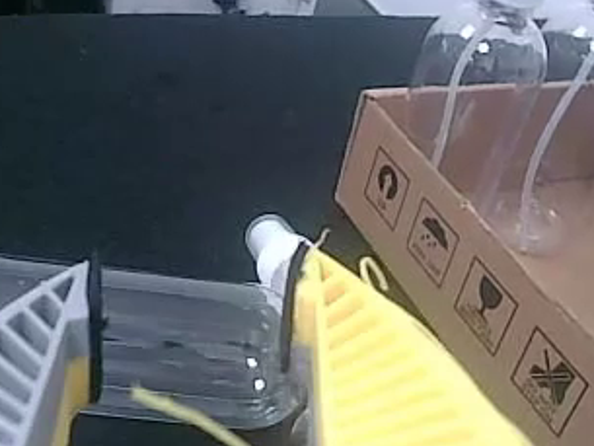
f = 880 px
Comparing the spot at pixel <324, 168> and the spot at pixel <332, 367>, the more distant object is the spot at pixel <324, 168>.
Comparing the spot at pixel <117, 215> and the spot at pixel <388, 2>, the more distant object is the spot at pixel <388, 2>.
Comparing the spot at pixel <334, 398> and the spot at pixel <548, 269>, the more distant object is the spot at pixel <548, 269>.
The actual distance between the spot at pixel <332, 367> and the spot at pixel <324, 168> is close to 27.9 centimetres.
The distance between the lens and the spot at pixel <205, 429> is 26.6 centimetres.
